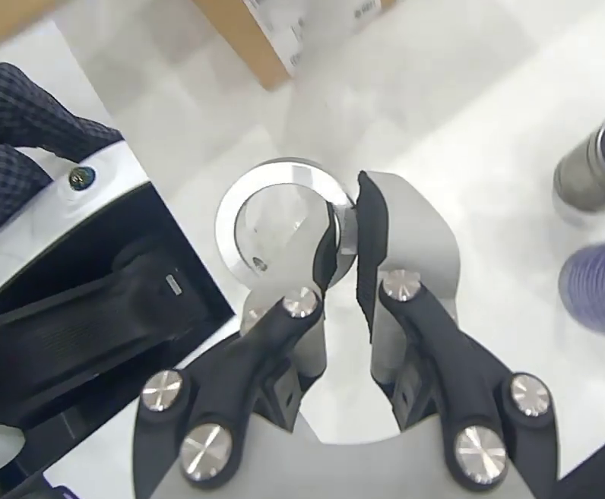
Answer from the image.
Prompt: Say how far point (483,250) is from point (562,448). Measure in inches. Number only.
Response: 5.7

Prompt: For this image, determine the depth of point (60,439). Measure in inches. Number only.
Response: 31.8

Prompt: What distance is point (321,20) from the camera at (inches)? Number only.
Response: 10.7

